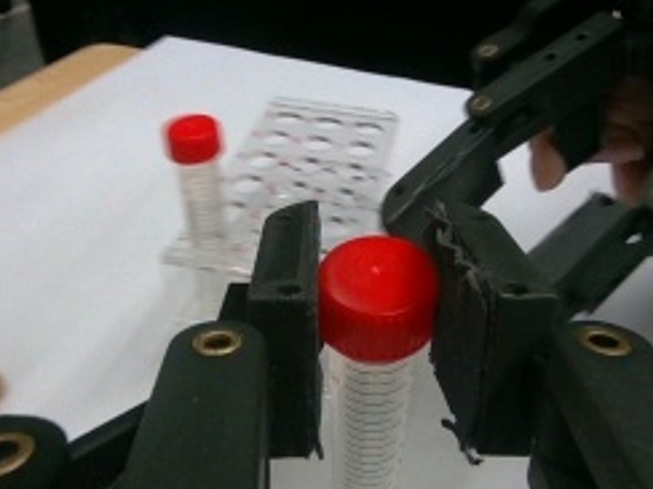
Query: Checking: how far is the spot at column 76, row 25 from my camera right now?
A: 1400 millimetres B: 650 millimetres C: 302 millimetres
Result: A
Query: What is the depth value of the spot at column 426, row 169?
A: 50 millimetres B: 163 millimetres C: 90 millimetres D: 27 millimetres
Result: B
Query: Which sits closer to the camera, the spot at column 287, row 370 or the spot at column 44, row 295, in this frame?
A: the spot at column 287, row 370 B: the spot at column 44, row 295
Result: A
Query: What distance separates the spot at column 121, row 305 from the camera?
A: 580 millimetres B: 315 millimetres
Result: B
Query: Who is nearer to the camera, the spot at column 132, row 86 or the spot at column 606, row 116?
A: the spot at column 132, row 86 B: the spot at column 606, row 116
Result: B
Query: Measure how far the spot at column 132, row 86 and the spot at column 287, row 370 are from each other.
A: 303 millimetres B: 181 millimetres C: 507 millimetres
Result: C
